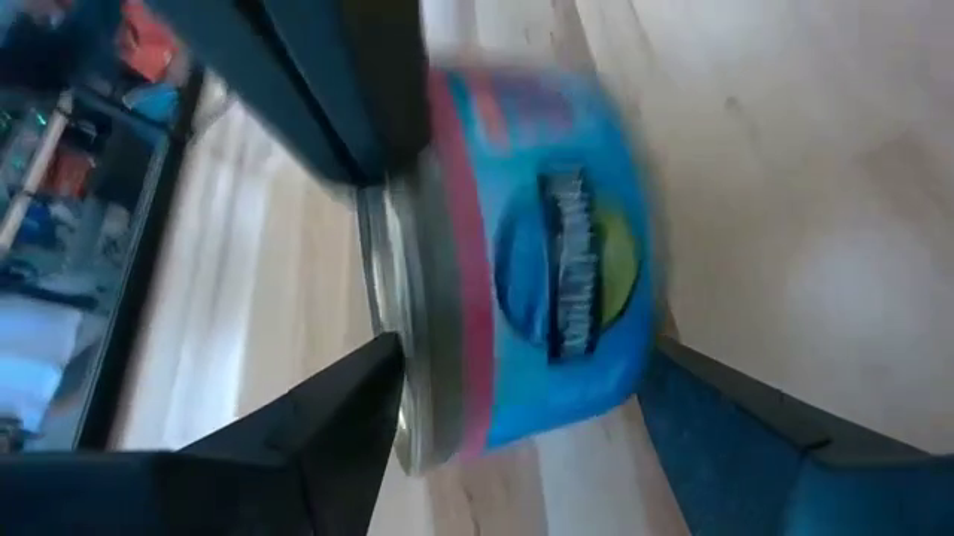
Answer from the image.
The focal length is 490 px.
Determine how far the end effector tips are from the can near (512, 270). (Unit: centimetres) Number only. 3.3
